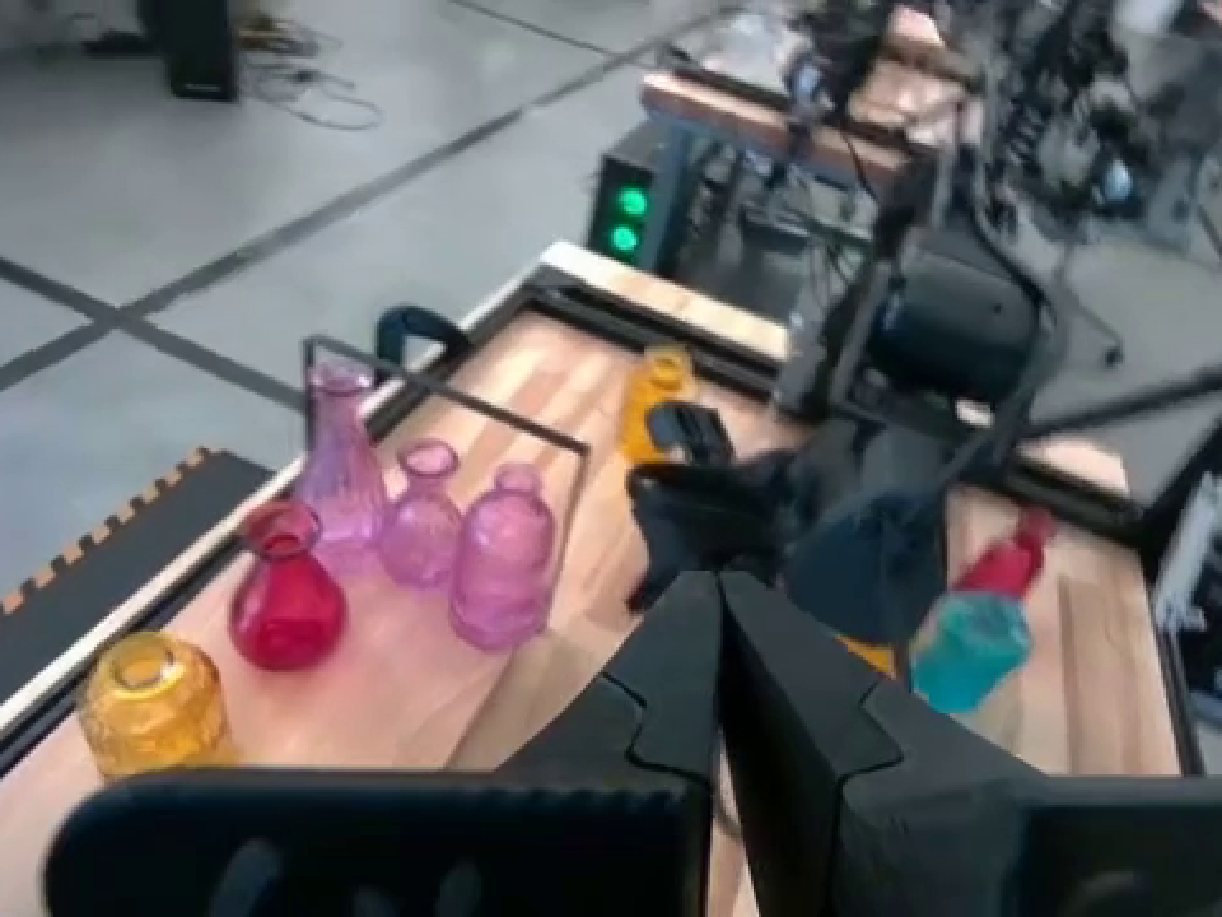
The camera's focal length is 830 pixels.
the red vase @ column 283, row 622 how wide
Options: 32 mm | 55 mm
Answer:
55 mm
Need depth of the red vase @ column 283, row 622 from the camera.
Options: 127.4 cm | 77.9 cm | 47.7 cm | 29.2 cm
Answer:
47.7 cm
